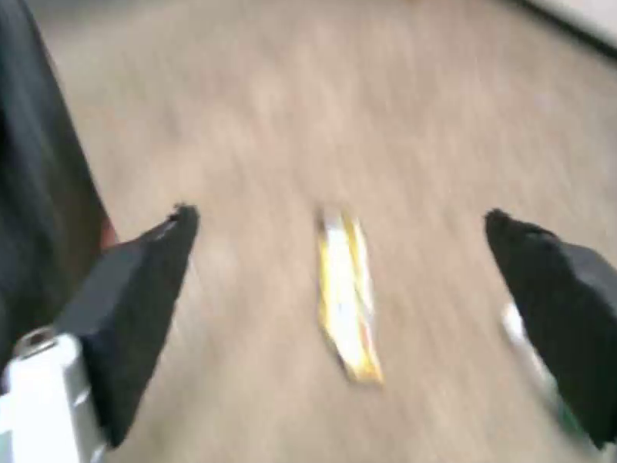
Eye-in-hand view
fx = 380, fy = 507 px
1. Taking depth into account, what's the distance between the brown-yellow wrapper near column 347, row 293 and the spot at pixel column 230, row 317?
About 16.7 cm
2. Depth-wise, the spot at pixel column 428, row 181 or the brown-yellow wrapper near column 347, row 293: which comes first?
The brown-yellow wrapper near column 347, row 293
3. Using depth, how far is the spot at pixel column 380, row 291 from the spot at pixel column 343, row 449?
About 18.8 cm
